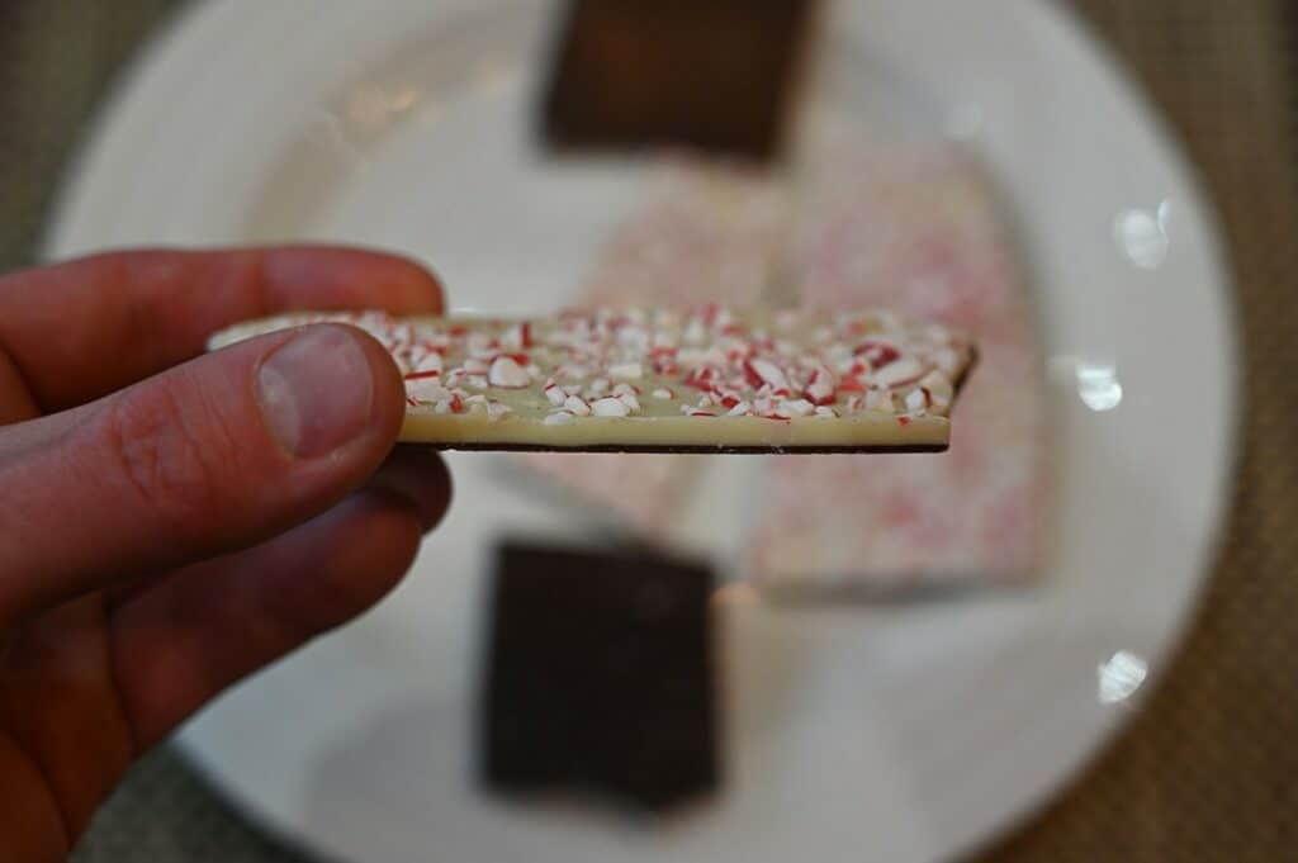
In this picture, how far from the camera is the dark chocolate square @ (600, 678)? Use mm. 305 millimetres from the camera.
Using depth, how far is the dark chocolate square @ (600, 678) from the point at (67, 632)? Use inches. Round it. It's about 4 inches.
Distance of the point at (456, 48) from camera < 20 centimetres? No
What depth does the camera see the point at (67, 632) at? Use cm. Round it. Estimated at 25 centimetres.
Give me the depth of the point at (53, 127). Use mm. Roughly 370 millimetres from the viewpoint.
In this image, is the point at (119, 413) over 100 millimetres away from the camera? Yes
